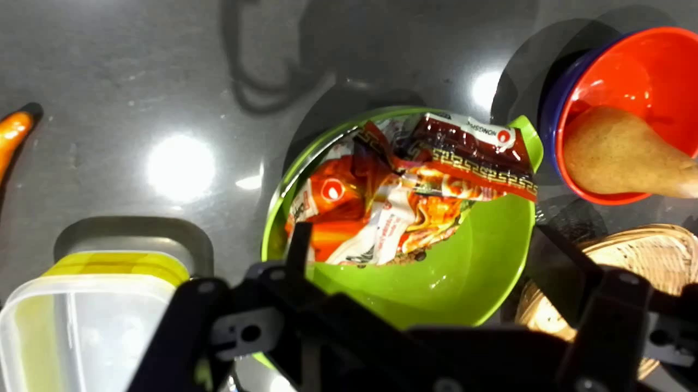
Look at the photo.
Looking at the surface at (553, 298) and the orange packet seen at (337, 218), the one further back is the orange packet seen at (337, 218).
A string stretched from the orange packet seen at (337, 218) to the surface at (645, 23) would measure 0.33 m.
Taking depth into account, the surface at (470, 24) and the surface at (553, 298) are 0.24 m apart.
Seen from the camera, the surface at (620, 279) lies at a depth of 0.12 m.
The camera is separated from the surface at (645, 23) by 0.34 m.
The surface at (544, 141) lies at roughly 0.33 m from the camera.
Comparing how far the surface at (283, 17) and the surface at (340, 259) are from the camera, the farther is the surface at (283, 17).
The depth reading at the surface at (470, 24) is 0.31 m.
